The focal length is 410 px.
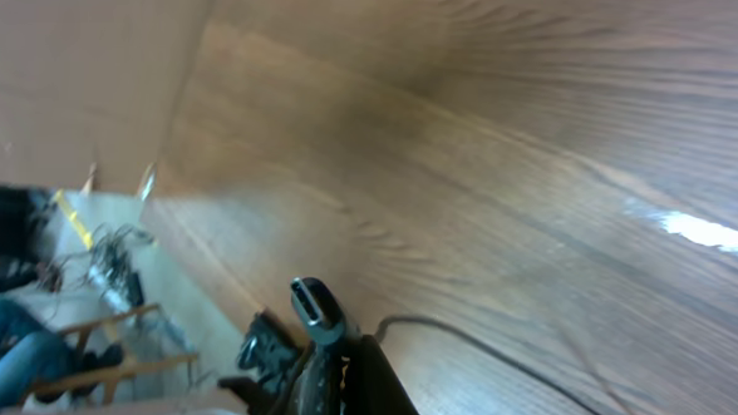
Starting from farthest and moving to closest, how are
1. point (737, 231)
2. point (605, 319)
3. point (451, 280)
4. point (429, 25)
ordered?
point (429, 25) → point (451, 280) → point (605, 319) → point (737, 231)

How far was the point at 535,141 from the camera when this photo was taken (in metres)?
0.415

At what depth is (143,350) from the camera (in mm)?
2315

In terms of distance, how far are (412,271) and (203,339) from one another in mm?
1913

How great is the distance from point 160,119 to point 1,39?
10.07 inches

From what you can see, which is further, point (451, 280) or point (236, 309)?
point (236, 309)

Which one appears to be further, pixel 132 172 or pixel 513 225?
pixel 132 172

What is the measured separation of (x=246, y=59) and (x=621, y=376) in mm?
657

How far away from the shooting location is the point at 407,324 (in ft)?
1.562

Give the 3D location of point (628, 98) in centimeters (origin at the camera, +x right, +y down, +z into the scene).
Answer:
(23.4, -9.9, 37.4)

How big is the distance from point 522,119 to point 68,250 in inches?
144.67

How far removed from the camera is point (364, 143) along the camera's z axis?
0.527m

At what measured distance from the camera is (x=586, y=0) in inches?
15.67

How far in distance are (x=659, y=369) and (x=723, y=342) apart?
50 mm

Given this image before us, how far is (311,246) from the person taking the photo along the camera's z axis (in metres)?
0.562

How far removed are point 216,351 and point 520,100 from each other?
1.992 meters

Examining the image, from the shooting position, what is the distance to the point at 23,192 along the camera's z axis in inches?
131.49

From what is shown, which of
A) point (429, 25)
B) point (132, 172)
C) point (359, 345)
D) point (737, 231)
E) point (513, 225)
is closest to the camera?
point (359, 345)

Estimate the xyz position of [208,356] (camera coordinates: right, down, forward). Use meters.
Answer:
(-0.810, 0.756, 2.028)

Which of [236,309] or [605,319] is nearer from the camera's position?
[605,319]

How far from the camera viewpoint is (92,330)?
2078 mm

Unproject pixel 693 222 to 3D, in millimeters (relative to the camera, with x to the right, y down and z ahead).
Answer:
(267, 12, 342)

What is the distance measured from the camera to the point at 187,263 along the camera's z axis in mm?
717
